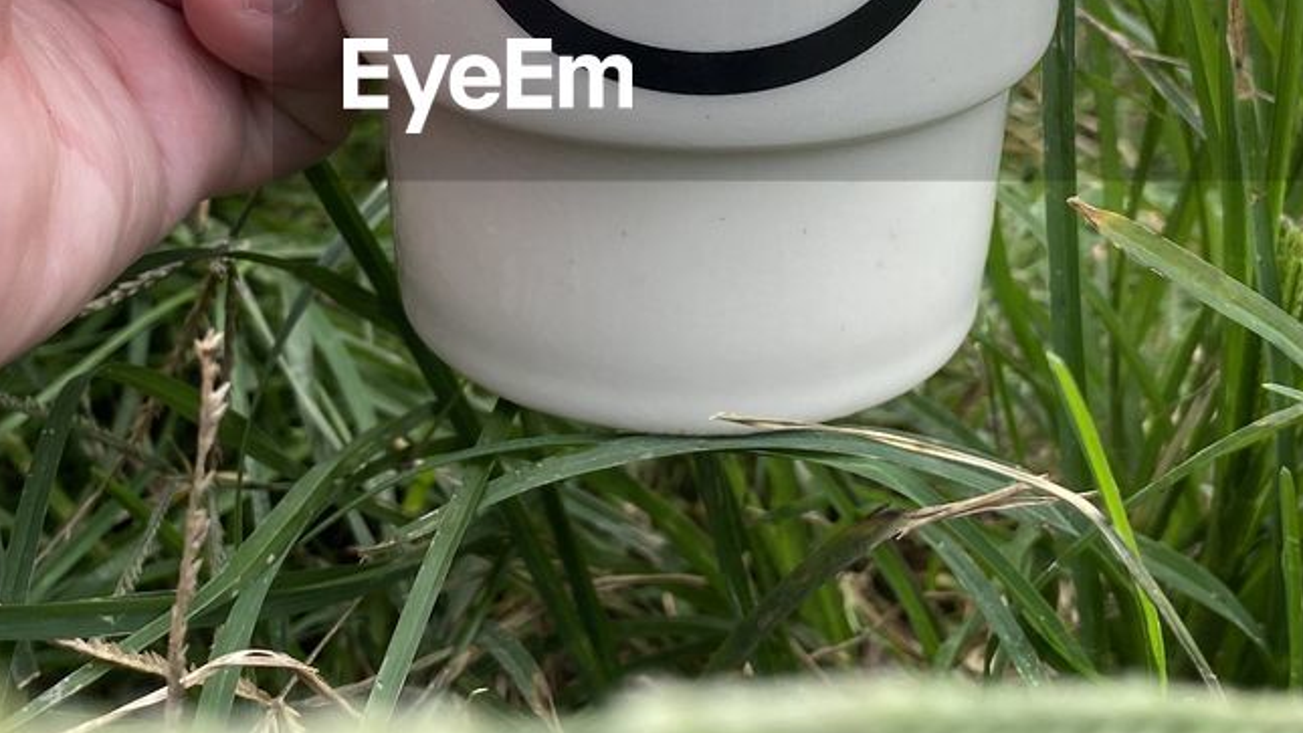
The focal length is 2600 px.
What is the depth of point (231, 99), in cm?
31.7
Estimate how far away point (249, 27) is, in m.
0.303
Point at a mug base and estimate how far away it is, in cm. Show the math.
Pixel: (695, 265)
Edges: (401, 269), (980, 265)
Apparent size = √((980 − 401)² + (269 − 265)²) = 579 px
Physical size ≈ 6.0 cm
Depth = focal length × physical size ÷ apparent size = 2600 × 6.0 ÷ 579 = 26.9 cm
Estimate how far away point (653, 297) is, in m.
0.267
